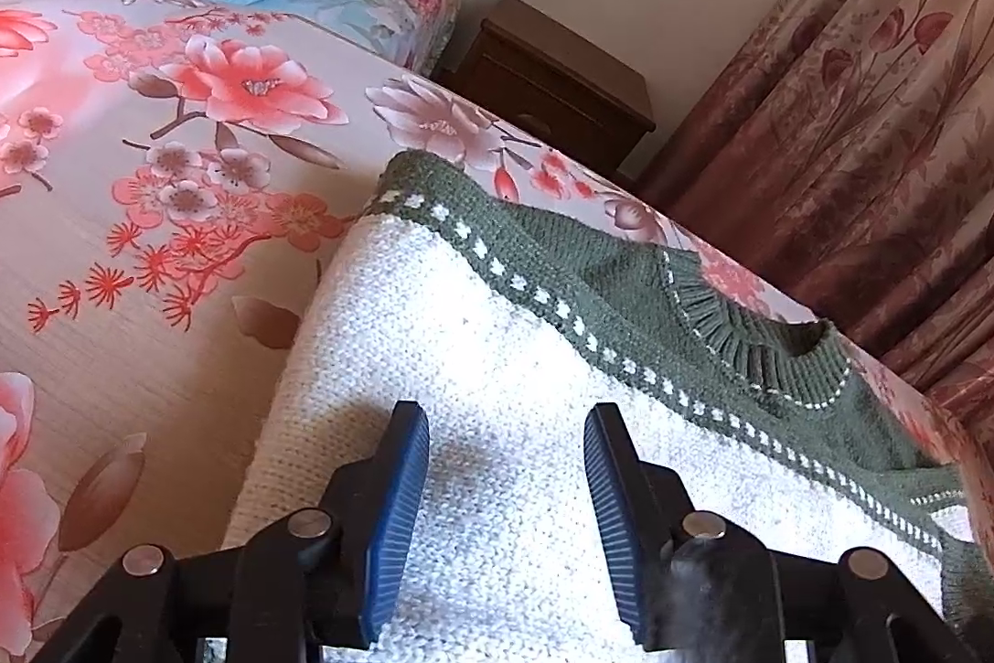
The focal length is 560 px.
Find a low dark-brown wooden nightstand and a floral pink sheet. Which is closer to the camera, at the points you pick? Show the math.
Low dark-brown wooden nightstand: at (525, 68), depth: about 123.7 cm
Floral pink sheet: at (68, 208), depth: about 13.4 cm
Compare the depths: 13.4 < 123.7
Closer to the camera: floral pink sheet
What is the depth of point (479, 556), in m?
0.111
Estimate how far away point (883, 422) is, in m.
0.291
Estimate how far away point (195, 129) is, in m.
0.187
